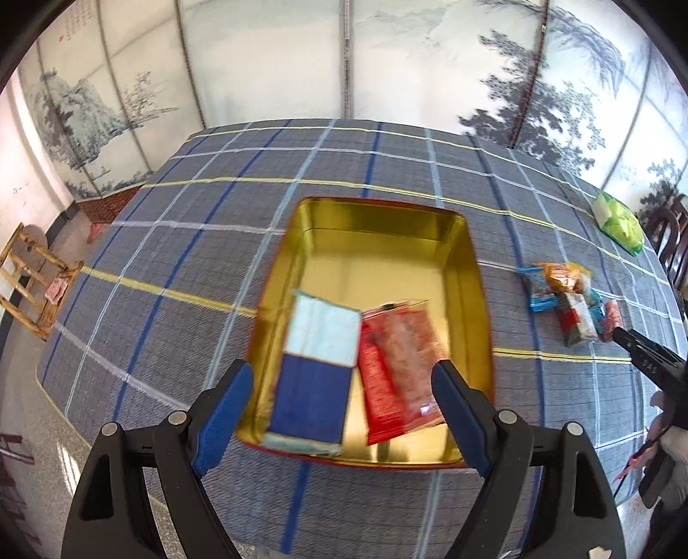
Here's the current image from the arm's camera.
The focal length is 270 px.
The camera is separated from the spot at (485, 262) by 28 cm.
The camera is separated from the spot at (361, 85) by 56 cm.
The camera is separated from the spot at (235, 185) by 37 cm.
The camera is separated from the spot at (266, 266) by 28 cm.
The camera is separated from the spot at (443, 182) by 37 cm.
The camera is separated from the spot at (189, 368) by 21 cm.
